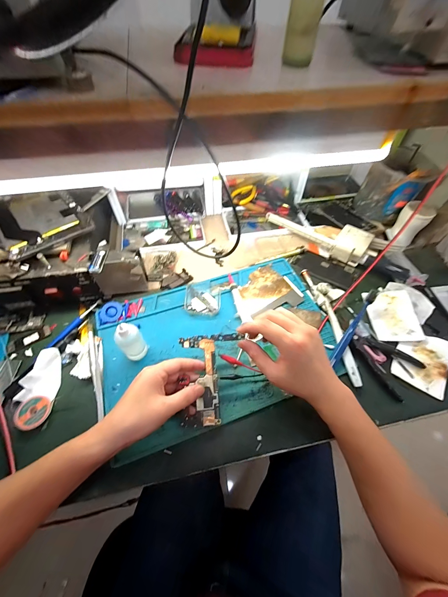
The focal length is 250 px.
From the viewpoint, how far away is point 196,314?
1.468 ft

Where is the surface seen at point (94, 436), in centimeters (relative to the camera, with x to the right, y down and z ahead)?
(-14.0, 14.8, 27.1)

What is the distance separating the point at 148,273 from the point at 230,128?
0.992ft

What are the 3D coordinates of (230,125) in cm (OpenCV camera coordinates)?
(0.7, -19.9, 28.9)

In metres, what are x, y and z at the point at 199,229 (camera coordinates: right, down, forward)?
(-0.055, -0.157, 0.573)

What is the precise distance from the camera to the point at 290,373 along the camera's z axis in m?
0.30

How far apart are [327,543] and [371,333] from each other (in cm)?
41.3

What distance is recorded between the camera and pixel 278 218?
0.57 meters

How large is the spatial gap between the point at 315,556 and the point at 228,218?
704mm

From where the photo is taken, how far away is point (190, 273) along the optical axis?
1.680ft

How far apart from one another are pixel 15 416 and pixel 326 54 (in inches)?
30.05

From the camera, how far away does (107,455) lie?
0.28 meters

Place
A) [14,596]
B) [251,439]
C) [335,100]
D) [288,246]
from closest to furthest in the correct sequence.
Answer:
[335,100], [251,439], [288,246], [14,596]

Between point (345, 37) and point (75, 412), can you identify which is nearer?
point (75, 412)

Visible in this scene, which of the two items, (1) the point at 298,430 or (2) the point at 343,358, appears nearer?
(1) the point at 298,430

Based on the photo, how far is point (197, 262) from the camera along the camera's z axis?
20.96 inches

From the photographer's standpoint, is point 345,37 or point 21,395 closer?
point 21,395

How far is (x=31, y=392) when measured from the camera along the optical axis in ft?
1.21

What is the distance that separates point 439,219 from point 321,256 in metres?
0.23

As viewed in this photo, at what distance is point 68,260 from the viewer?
40.9 centimetres

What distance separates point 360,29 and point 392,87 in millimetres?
257

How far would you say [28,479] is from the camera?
10.13 inches

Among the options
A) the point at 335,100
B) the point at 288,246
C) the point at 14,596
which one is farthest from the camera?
the point at 14,596
